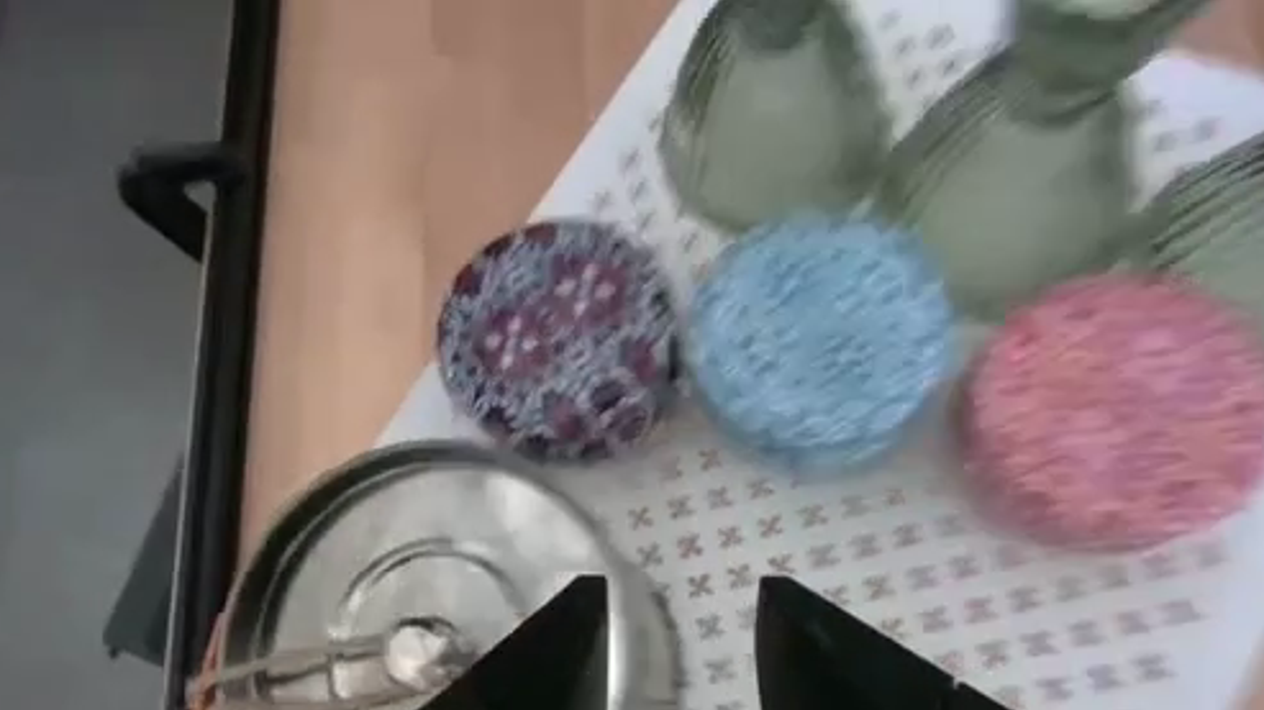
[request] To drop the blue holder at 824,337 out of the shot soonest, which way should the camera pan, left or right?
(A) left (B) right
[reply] A
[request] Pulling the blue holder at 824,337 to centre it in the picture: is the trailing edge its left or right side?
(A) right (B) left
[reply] A
